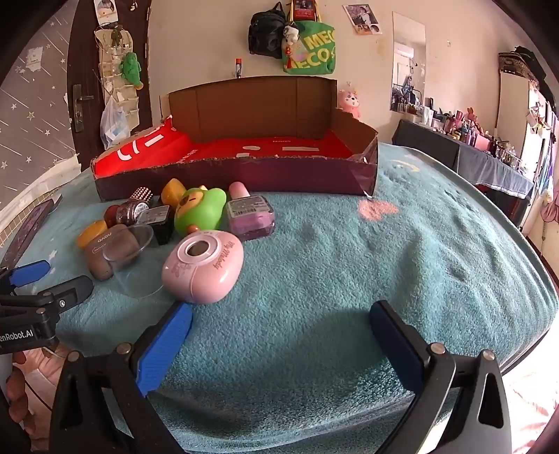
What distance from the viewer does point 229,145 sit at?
0.375 m

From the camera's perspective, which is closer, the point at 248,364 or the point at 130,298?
the point at 248,364

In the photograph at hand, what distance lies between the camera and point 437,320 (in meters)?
0.097

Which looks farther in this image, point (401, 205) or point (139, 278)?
point (401, 205)

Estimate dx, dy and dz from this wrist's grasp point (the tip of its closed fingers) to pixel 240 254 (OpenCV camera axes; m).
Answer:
(-0.024, -0.030, -0.008)

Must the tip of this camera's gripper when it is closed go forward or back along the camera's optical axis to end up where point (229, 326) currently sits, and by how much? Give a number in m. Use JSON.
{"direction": "back", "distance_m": 0.027}

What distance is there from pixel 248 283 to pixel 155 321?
0.200 ft

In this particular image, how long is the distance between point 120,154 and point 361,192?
35.5cm

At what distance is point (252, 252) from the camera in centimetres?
14.8

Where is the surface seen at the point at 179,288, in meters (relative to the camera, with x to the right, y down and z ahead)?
(-0.054, 0.024, 0.103)

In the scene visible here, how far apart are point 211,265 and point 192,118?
428mm

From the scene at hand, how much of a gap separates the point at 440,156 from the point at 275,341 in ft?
4.192

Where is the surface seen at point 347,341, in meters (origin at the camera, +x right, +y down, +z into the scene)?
(0.033, 0.050, 0.096)

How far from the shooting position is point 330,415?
0.068m

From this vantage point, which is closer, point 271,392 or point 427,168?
point 271,392

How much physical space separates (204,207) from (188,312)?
0.247 ft

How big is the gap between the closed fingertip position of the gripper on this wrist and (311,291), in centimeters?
2.1

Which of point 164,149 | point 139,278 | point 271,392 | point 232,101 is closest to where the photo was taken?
point 271,392

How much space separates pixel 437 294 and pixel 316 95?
0.407 metres

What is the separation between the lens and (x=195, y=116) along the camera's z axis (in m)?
0.382

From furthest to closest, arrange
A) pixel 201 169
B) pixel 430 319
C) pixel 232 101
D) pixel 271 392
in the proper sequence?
1. pixel 232 101
2. pixel 201 169
3. pixel 430 319
4. pixel 271 392

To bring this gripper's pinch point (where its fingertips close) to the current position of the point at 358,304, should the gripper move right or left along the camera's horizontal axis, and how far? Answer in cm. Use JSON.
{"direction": "right", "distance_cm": 4.3}

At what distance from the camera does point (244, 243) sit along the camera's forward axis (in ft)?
0.514

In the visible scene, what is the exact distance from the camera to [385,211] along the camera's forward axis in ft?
0.635

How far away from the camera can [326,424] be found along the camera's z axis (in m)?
0.064

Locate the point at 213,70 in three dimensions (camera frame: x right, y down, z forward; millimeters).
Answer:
(-441, -1142, 1025)

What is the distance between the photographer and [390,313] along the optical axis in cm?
8.8
